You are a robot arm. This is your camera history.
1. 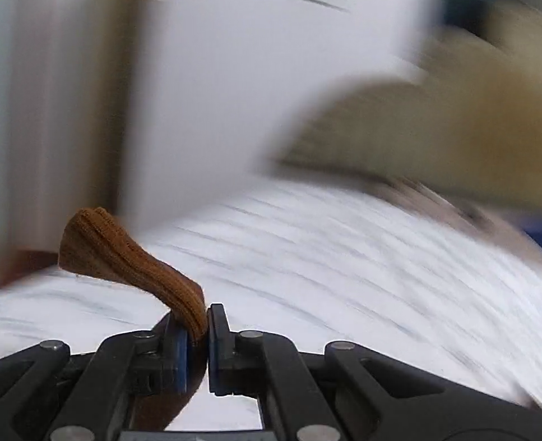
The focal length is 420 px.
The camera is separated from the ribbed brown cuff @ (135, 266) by 10.3 centimetres.
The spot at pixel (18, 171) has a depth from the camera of 104.2 centimetres.
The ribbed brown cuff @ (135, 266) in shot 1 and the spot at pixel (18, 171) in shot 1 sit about 117.0 centimetres from each other.
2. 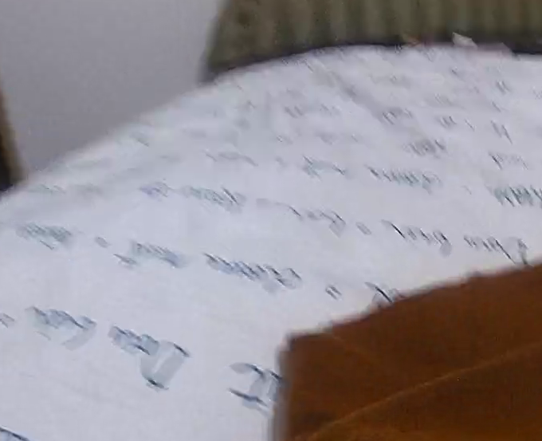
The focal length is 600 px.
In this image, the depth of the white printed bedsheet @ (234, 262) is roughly 31.0 centimetres.
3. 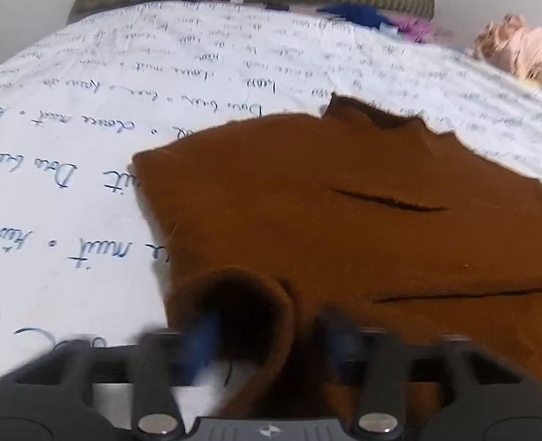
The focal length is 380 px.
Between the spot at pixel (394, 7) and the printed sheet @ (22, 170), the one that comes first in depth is the printed sheet @ (22, 170).
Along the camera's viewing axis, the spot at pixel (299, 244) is 21.8 centimetres out.
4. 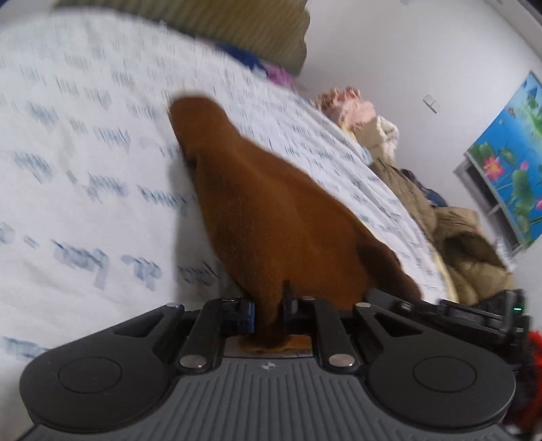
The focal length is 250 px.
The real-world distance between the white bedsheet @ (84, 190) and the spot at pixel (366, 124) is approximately 113.3 centimetres.
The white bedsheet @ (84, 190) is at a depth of 14.6 centimetres.
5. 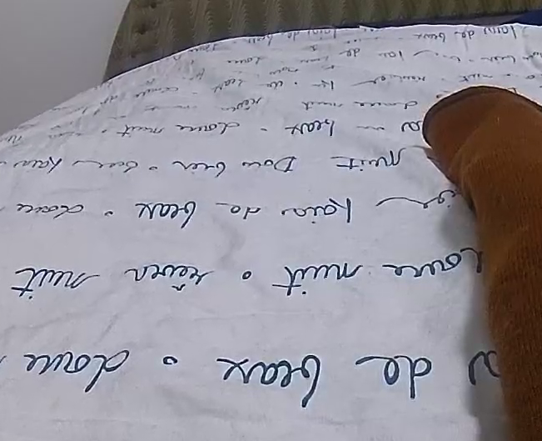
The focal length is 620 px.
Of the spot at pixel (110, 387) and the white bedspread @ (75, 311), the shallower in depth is the spot at pixel (110, 387).
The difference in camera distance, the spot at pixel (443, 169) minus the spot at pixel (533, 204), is 13.3 centimetres.
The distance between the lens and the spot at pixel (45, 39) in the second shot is 108.5 centimetres.
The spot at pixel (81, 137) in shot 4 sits 16.6 centimetres from the camera.
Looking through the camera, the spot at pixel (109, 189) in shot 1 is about 95.3 centimetres away.
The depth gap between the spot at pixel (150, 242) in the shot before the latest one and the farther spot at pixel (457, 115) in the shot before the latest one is 146.9 centimetres.
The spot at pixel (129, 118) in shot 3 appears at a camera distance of 30.8 centimetres.
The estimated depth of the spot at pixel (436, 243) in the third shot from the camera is 24.6 centimetres.
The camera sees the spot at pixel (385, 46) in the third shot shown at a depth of 66.4 centimetres.
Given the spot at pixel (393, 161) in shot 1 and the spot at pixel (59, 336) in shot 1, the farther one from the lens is the spot at pixel (393, 161) in shot 1.
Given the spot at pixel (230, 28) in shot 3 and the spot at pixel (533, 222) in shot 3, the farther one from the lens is the spot at pixel (230, 28) in shot 3.
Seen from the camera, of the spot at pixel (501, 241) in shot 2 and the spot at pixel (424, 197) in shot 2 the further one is the spot at pixel (424, 197) in shot 2.
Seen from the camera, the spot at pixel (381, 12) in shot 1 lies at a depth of 117.1 centimetres.
